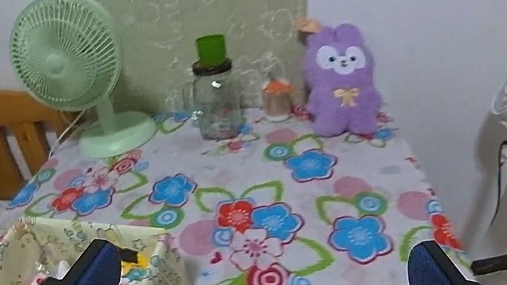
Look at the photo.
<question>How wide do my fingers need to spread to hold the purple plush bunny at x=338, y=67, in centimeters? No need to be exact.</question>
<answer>12 centimeters</answer>
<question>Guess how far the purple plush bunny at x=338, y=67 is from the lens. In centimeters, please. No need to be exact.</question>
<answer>62 centimeters</answer>
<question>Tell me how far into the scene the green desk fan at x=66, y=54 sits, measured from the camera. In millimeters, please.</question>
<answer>492 millimeters</answer>
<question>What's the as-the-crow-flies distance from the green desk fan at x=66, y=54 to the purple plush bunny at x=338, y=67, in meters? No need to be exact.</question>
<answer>0.47 meters</answer>
